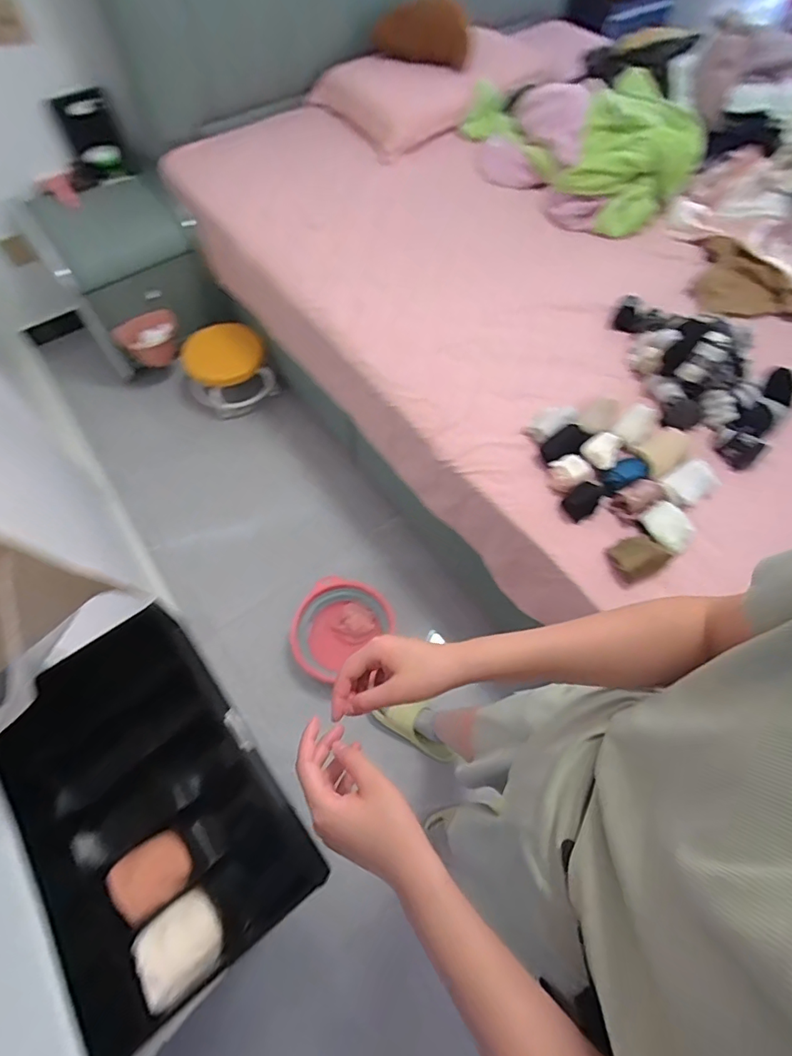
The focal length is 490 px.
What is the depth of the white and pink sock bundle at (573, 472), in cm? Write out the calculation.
Opposite edges: (548, 486), (588, 462)
True size ≈ 8.9 cm
Size in pixels = √((588 − 548)² + (486 − 462)²) = 47 px
Distance = focal length × true size ÷ size in pixels = 490 × 8.9 ÷ 47 = 92.8 cm
